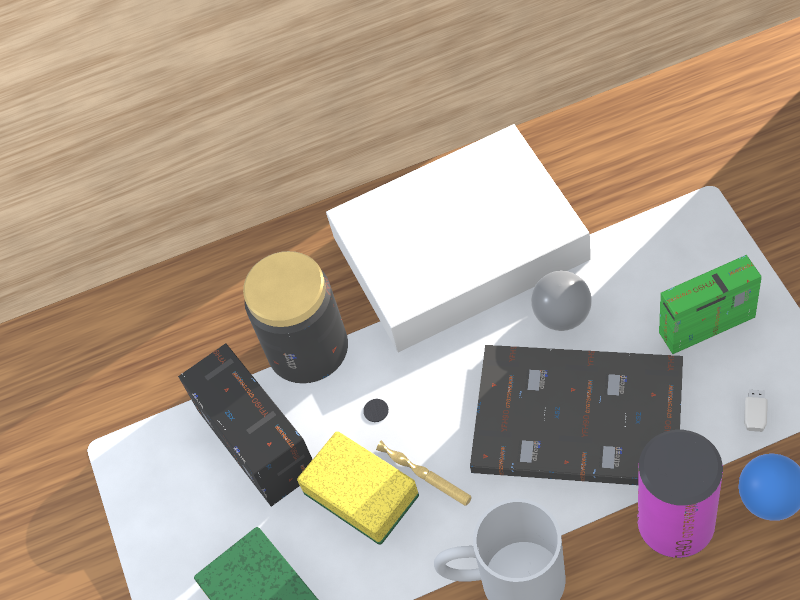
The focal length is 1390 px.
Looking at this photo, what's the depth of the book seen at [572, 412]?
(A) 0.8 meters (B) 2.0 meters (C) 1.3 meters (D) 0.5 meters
(C)
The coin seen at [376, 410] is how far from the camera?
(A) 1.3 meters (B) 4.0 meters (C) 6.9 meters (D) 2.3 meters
(A)
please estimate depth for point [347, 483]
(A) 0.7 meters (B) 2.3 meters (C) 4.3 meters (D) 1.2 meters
(D)
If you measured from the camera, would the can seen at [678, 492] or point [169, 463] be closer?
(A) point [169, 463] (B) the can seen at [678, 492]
(B)
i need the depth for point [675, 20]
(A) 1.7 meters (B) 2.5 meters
(A)
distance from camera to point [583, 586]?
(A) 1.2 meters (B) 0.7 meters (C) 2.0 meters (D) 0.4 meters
(A)
